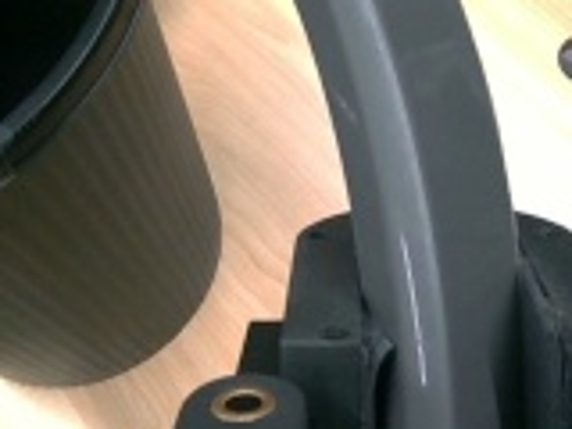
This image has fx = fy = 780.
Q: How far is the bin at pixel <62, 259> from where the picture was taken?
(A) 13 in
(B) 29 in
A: A
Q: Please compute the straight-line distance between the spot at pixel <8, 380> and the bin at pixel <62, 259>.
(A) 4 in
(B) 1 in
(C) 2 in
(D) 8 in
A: D
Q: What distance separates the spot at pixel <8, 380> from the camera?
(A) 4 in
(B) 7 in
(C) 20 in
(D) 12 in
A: C
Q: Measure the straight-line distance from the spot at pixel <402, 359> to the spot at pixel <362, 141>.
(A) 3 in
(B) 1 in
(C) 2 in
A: B
